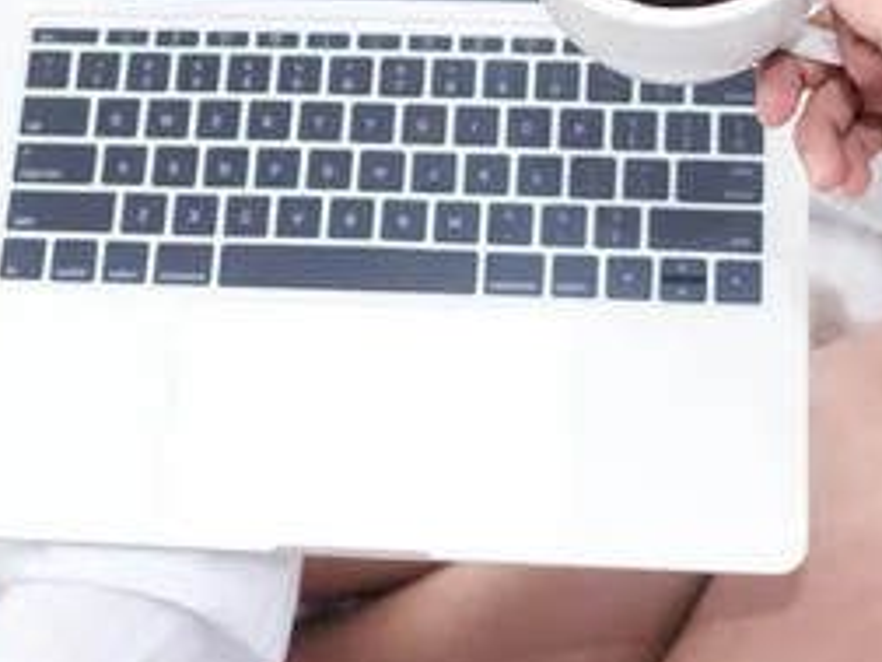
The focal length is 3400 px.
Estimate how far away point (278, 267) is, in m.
1.213
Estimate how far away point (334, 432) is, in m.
1.195
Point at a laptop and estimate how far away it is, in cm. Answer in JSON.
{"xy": [362, 1], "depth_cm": 125.1}
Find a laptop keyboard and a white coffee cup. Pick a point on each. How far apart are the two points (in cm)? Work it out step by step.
Laptop keyboard: at (379, 169), depth ≈ 122.4 cm
White coffee cup: at (680, 26), depth ≈ 99.6 cm
Difference across the image ≈ 11.3 cm
Depth difference = 122.4 − 99.6 = 22.8 cm
Distance = √(difference across the image² + depth difference²) = √(11.3² + 22.8²) = 25.4 cm
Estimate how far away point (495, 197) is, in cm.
121.8
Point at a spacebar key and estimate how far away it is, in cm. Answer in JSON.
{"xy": [348, 267], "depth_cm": 121.1}
